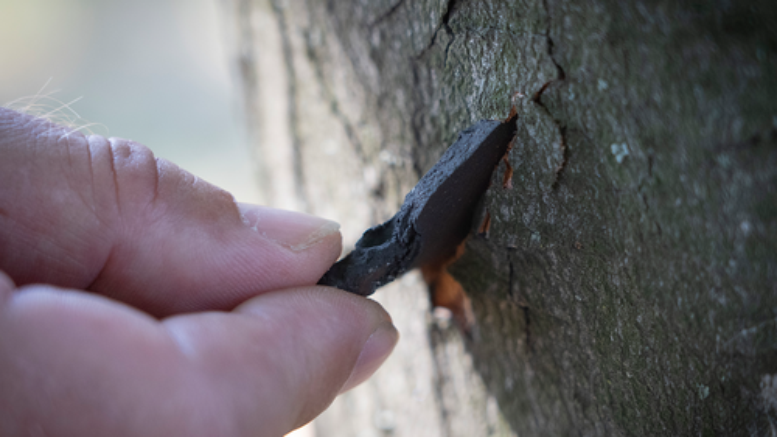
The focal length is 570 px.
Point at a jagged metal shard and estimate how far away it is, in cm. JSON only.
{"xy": [428, 213], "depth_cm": 7.4}
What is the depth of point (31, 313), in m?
0.06
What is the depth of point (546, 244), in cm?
7.4
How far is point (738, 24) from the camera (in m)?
0.05
